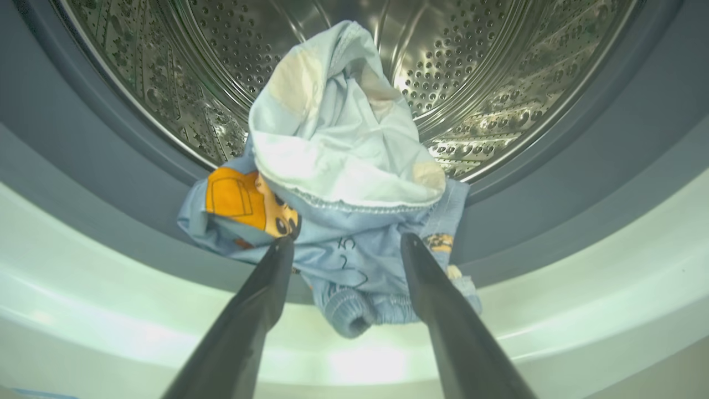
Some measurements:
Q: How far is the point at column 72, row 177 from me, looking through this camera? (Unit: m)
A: roughly 0.110 metres
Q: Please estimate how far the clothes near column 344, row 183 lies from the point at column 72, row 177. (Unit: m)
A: roughly 0.120 metres
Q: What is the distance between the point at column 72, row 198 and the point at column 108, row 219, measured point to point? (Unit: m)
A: roughly 0.016 metres
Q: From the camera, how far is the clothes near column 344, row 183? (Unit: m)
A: roughly 0.143 metres
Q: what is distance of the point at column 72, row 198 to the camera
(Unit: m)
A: roughly 0.107 metres
